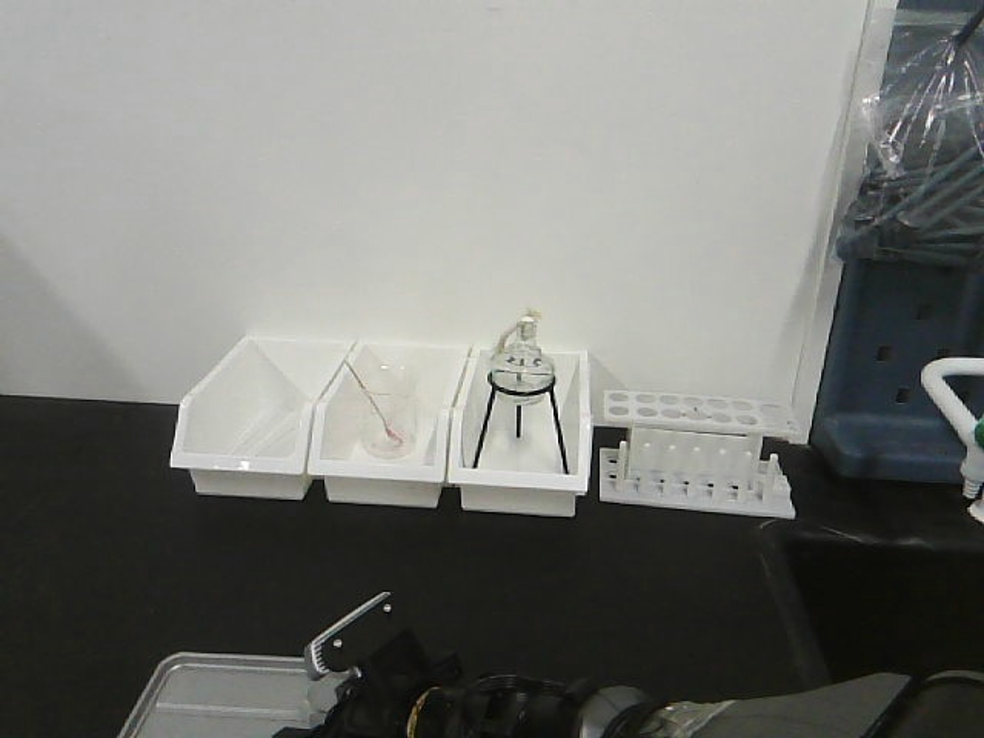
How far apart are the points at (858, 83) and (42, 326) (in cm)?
109.4
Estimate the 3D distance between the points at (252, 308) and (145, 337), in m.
0.178
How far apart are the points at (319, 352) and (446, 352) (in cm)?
17.5
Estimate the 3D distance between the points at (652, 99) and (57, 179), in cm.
75.5
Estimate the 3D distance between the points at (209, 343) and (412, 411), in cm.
31.0
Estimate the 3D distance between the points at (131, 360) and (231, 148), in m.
0.358
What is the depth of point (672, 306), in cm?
95.9
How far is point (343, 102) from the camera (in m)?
0.905
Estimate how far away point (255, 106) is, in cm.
92.0
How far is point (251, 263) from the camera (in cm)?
100.2
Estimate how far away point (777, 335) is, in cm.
96.8
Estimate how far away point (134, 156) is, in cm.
96.2
